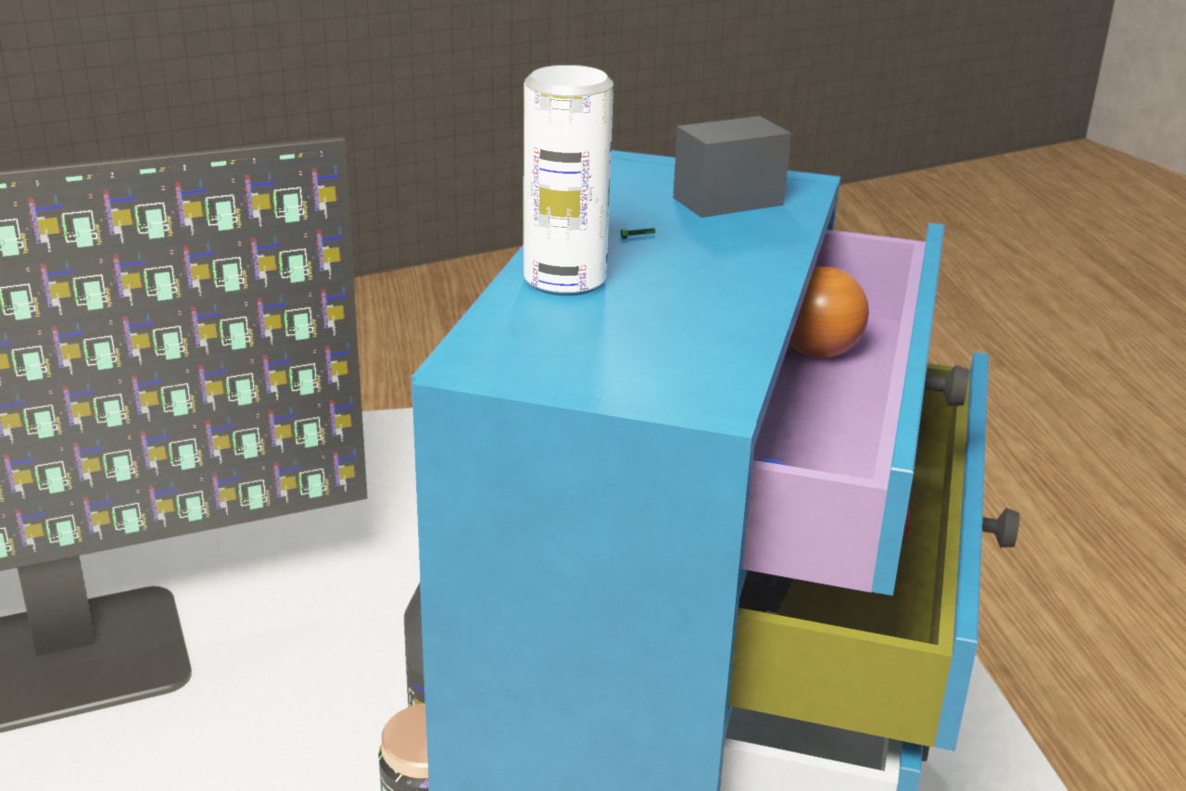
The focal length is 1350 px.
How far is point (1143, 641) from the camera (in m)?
2.39
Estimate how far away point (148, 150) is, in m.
3.23
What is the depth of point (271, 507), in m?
1.33
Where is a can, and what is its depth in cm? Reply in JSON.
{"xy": [567, 179], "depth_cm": 81.1}
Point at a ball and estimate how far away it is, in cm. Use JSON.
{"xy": [830, 314], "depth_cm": 96.3}
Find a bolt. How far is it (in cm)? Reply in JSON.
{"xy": [627, 233], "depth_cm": 93.5}
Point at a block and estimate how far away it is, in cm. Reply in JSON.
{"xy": [731, 166], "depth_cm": 96.8}
